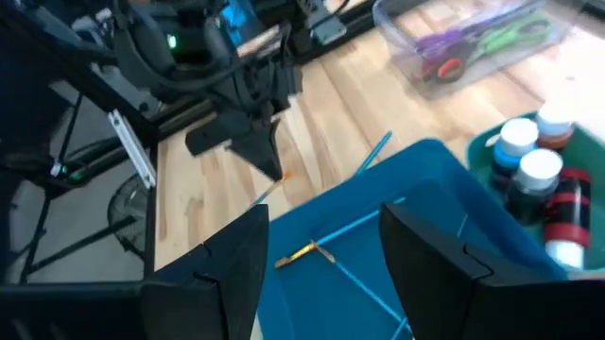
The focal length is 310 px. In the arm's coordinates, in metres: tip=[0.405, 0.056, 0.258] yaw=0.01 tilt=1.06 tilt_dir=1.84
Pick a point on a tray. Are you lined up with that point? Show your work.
Tray: pixel (582, 154)
Where the gripper would land if it went straight down: (423, 332)
Gap right in the picture ≈ 0.185 m
Gap up in the picture ≈ 0.138 m
Picture right, in the arm's axes = (cos(yaw), sin(yaw)) = (cos(0.01), sin(0.01)) = (1.000, 0.010)
Picture up, in the arm's axes = (-sin(yaw), cos(yaw)) = (-0.010, 1.000)
Move = gap right · picture right + gap up · picture up = 0.185 · (1.000, 0.010) + 0.138 · (-0.010, 1.000) = (0.184, 0.140) m
Target = tip + move = (0.405, 0.056) + (0.184, 0.140) = (0.589, 0.196) m
Distance to move = √(0.184² + 0.140²) = 0.231 m
Lined up (within 0.02 m)? 0.231 ≥ 0.02, so no
